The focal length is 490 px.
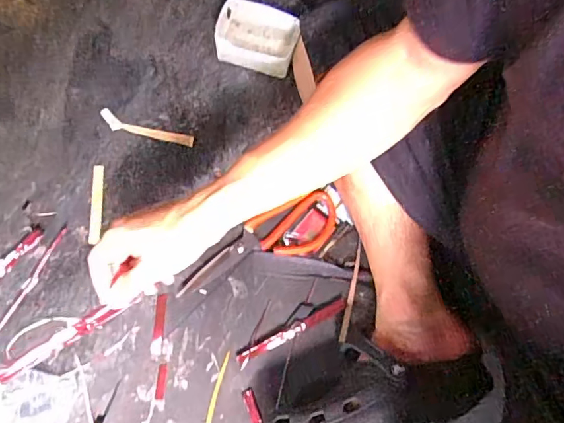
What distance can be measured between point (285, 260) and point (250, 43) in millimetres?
294

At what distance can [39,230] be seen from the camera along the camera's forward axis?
60.6 cm

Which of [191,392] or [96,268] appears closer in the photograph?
[96,268]

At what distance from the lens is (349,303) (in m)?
0.607

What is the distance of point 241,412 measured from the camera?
1.897 ft

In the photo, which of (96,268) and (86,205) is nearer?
(96,268)

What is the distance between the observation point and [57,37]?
2.196 ft

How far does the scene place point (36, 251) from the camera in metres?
0.604

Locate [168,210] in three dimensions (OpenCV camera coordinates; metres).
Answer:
(-0.099, -0.001, 0.431)

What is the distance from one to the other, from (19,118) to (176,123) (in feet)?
0.640

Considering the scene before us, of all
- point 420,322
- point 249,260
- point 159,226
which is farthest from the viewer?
point 249,260

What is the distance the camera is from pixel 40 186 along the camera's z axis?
2.037 ft

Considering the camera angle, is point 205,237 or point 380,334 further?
point 380,334

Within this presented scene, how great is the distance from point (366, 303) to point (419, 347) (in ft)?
0.285

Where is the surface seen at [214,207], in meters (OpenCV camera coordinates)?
(-0.059, -0.003, 0.433)

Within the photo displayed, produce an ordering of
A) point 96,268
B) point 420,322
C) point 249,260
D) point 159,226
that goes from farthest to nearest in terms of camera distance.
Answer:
point 249,260, point 420,322, point 96,268, point 159,226

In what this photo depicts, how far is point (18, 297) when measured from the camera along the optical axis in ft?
1.953

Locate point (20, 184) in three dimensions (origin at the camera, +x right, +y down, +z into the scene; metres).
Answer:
(-0.329, -0.034, 0.618)

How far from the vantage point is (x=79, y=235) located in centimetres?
61.0

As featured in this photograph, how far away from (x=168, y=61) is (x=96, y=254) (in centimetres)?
31.5

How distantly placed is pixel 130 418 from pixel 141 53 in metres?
0.460

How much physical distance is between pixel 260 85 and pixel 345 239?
23.5cm

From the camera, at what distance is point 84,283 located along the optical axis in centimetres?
60.1
